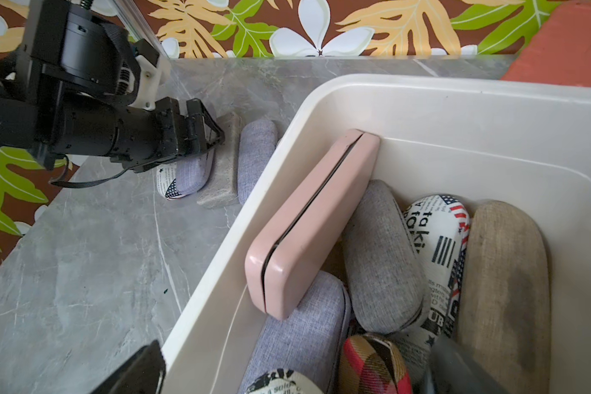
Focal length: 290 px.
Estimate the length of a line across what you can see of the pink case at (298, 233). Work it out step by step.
Real size ~ 16.1 cm
Opposite edges: (256, 305), (360, 131)
Apparent size = sqrt((360 - 256)**2 + (305 - 131)**2) = 203 px
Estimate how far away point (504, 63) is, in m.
0.418
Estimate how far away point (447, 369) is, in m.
0.092
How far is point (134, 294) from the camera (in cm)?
41.2
